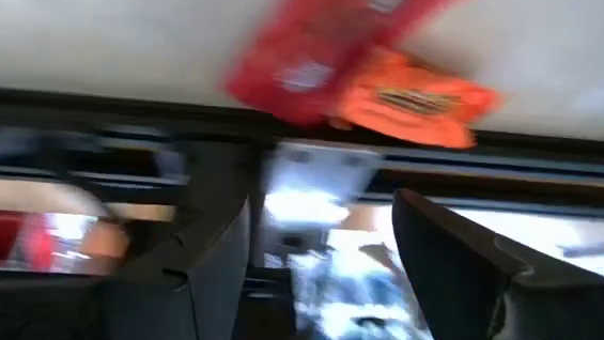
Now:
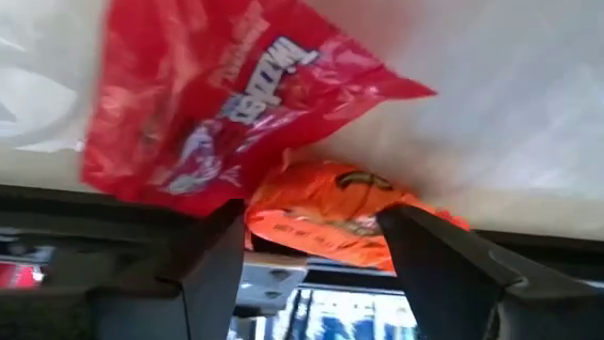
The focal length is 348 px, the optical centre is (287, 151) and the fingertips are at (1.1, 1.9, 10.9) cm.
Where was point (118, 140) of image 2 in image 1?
[278, 40]
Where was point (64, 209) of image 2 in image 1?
[196, 117]
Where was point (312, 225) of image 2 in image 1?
[389, 108]
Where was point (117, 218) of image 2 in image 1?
[232, 123]
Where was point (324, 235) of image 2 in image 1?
[397, 117]
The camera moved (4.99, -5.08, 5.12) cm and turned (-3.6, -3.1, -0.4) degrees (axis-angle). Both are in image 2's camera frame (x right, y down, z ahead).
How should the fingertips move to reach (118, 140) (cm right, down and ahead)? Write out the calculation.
Match in image 1: (278, 40)
Lens distortion: small
With the camera's turn undone = (278, 40) rotated by (3.6, 3.1, 0.4) degrees = (298, 15)
Parallax in x = 298 − 118 = 180 px
Pixels from centre = 298 − 287 = 11 px
Depth = (focal length × move right − pixels from centre × move ahead) ÷ parallax = (348 × 4.99 − 11 × 5.12) ÷ 180 = (1736.52 − 56.32) ÷ 180 = 1680.2 ÷ 180 = 9.3 cm
Right of the camera = (x − centre x) × depth ÷ focal length = (118 − 287) × 9.3 ÷ 348 = -4.5 cm
Down from the camera = (y − centre y) × depth ÷ focal length = (140 − 151) × 9.3 ÷ 348 = -0.3 cm
From the fingertips = (right, down, depth) − fingertips = (-4.5, -0.3, 9.3) − (1.1, 1.9, 10.9) = (-5.6, -2.2, -1.6) cm
Is that point where the fingertips would close? no
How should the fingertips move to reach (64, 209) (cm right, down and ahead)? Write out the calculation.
Match in image 1: (196, 117)
Lens distortion: small
With the camera's turn undone = (196, 117) rotated by (3.6, 3.1, 0.4) degrees = (216, 95)
Parallax in x = 216 − 64 = 152 px
Pixels from centre = 216 − 287 = -71 px
Depth = (focal length × move right − pixels from centre × move ahead) ÷ parallax = (348 × 4.99 − (-71) × 5.12) ÷ 152 = (1736.52 − (-363.52)) ÷ 152 = 2100.04 ÷ 152 = 13.8 cm
Right of the camera = (x − centre x) × depth ÷ focal length = (64 − 287) × 13.8 ÷ 348 = -8.8 cm
Down from the camera = (y − centre y) × depth ÷ focal length = (209 − 151) × 13.8 ÷ 348 = 2.3 cm
From the fingertips = (right, down, depth) − fingertips = (-8.8, 2.3, 13.8) − (1.1, 1.9, 10.9) = (-9.9, 0.4, 2.9) cm
Is that point where the fingertips would close? no
